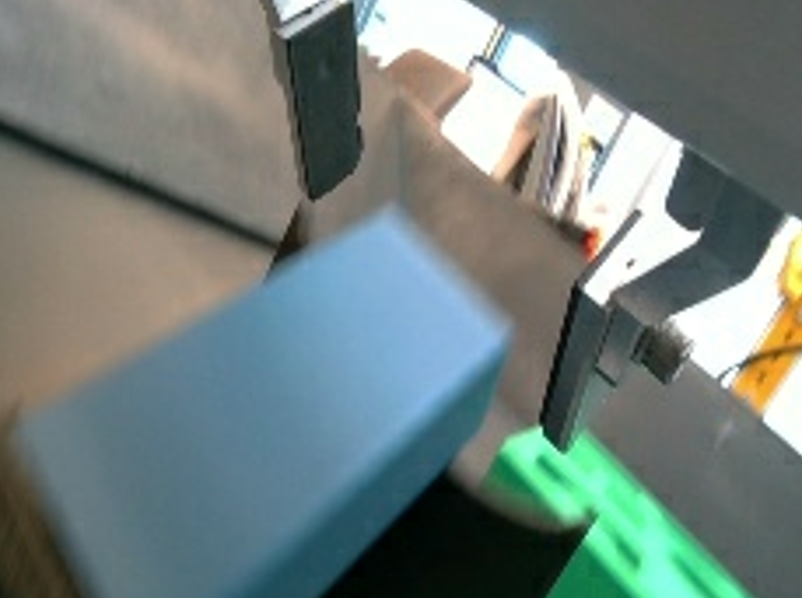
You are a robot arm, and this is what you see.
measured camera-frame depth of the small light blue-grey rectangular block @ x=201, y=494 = 10.0 centimetres
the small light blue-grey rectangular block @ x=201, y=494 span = 10.3 centimetres
